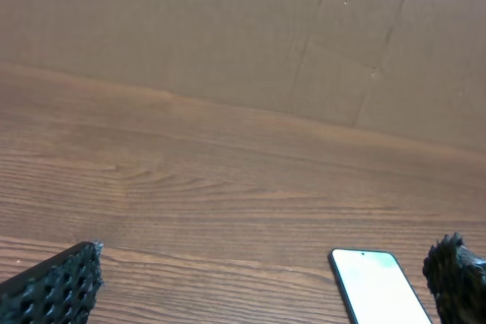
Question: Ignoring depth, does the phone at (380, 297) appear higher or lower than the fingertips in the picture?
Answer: lower

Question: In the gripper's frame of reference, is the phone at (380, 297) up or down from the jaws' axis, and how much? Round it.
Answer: down 19 centimetres

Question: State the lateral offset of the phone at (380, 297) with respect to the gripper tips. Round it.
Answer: right 12 centimetres

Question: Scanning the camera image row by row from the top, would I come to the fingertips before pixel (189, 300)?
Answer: yes

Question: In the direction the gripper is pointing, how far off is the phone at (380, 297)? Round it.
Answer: 13 centimetres

